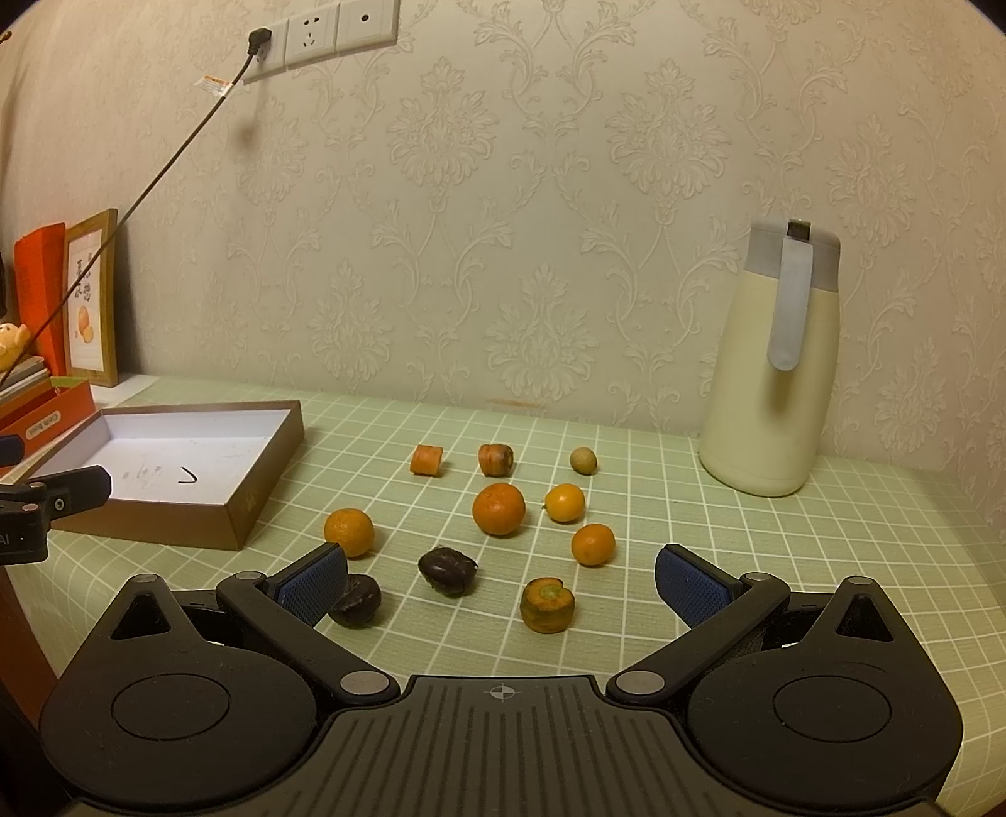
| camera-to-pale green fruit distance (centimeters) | 46.2 |
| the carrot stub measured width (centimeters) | 3.6 |
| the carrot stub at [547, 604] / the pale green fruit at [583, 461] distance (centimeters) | 20.2 |
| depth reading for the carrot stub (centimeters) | 28.5 |
